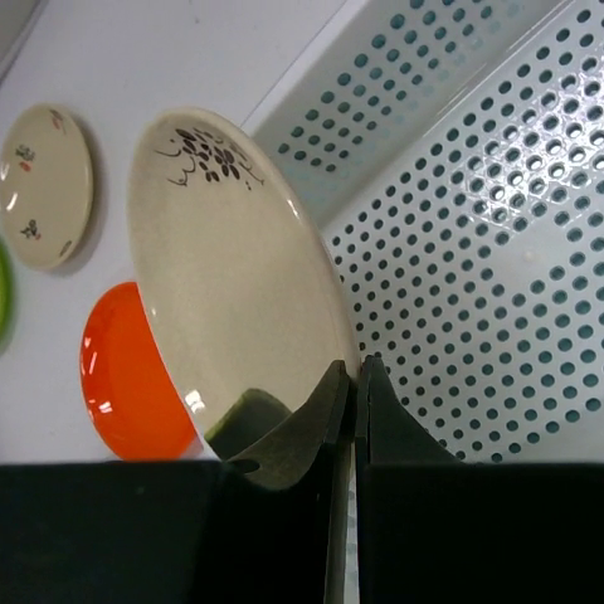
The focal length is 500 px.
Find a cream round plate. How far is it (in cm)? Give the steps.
Position in the image: (45, 166)
Edges: (45, 105), (45, 268)
Apparent size = 268 - 105 = 163 px
Physical size: about 15.2 cm
Depth = focal length * physical size / apparent size = 500 * 15.2 / 163 = 46.6 cm
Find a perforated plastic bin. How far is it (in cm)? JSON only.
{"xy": [539, 181], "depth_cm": 25.8}
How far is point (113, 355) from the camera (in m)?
0.427
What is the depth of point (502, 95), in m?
0.264
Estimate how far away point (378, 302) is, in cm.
30.1
